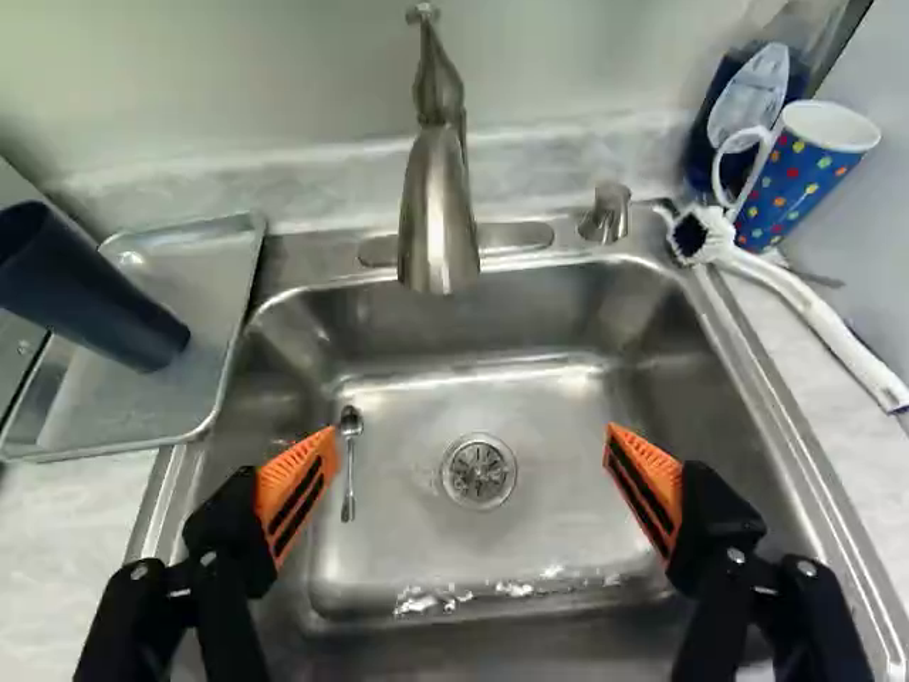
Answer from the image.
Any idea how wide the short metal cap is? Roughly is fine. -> That'd be about 5 cm.
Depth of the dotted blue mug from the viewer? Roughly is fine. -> Depth: 33 cm.
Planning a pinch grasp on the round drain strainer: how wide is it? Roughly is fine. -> 11 cm, roughly.
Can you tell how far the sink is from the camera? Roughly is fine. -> Approximately 34 cm.
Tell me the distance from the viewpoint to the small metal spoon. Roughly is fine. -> The depth is 53 cm.
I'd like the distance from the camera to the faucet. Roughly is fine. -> Its depth is about 19 cm.
